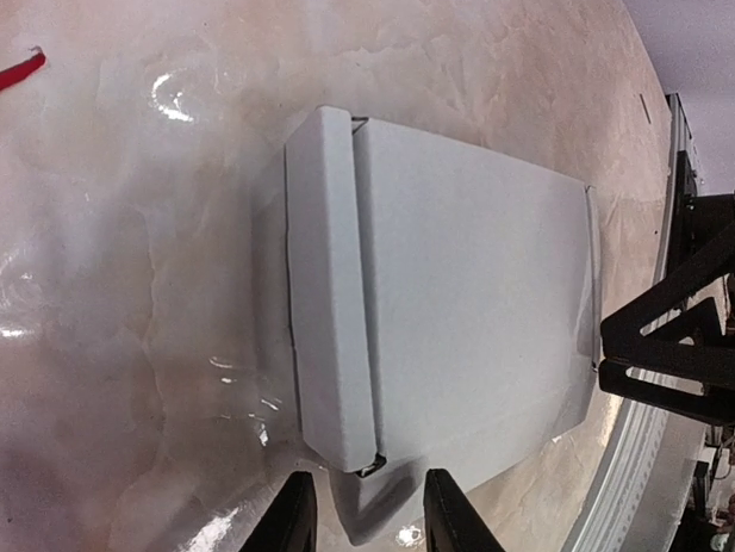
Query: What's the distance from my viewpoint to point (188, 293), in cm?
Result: 9.2 cm
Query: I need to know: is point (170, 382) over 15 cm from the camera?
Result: no
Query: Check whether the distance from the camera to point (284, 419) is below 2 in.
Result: no
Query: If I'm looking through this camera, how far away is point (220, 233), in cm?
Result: 9.7 cm
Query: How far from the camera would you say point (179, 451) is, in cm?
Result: 8.9 cm
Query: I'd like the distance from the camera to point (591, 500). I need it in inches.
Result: 9.2 in
